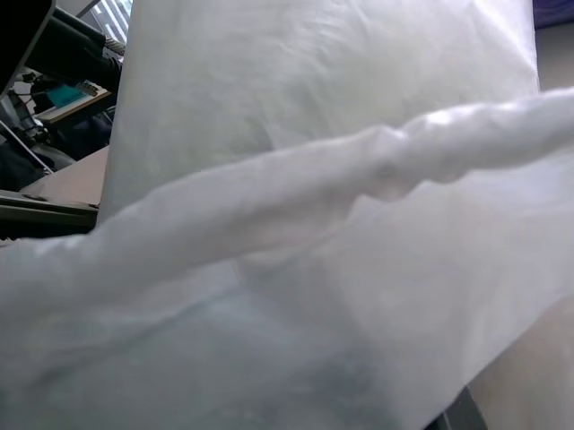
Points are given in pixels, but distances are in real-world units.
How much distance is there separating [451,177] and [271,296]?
2.79 inches

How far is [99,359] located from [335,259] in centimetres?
6.8

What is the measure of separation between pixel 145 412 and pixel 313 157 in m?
0.08

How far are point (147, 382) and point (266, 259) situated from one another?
4.4 cm

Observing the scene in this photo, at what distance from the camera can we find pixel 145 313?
9.7 cm

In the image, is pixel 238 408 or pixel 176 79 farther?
pixel 176 79

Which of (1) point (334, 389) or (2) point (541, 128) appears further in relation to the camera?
(2) point (541, 128)

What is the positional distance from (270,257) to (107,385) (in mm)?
53

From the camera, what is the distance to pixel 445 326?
0.09 m

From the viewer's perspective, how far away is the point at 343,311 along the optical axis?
8.8cm

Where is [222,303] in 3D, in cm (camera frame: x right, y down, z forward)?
(-1.7, 2.3, 9.5)

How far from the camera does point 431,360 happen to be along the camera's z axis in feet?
0.27

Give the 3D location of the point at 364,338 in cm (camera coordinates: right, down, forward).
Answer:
(1.9, 2.9, 8.4)

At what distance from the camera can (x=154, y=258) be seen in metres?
0.10

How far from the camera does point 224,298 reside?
9.6 centimetres

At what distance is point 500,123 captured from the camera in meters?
0.12

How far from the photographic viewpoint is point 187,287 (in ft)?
0.33

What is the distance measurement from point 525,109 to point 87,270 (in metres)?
0.15

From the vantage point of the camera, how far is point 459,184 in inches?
4.55

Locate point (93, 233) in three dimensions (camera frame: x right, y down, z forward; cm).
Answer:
(-5.7, 0.5, 10.4)
